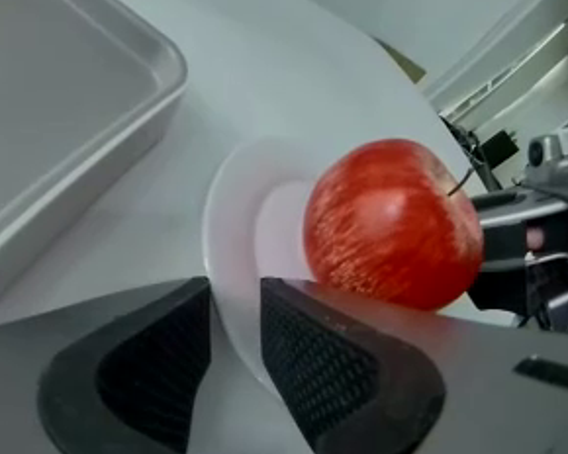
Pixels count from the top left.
- depth order point [304, 335] vs the white plate at pixel [234, 220] - farther: The white plate at pixel [234, 220]
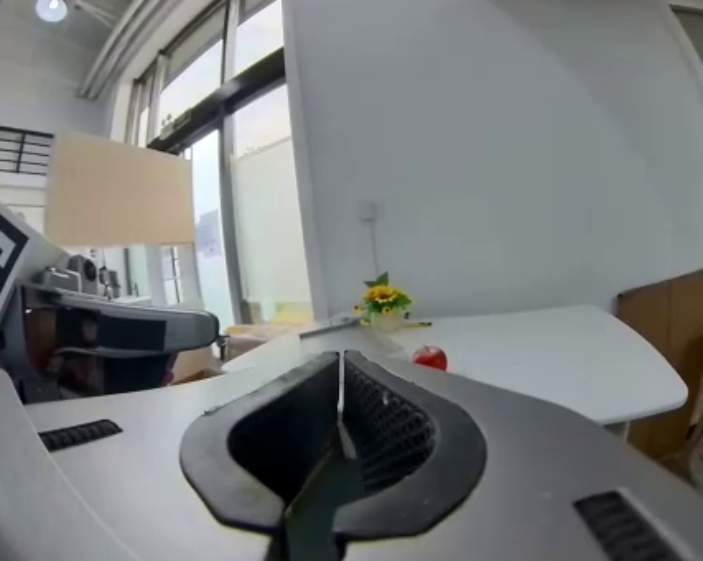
- depth order point [506, 125] vs the apple at pixel [428, 356] - farther: Point [506, 125]
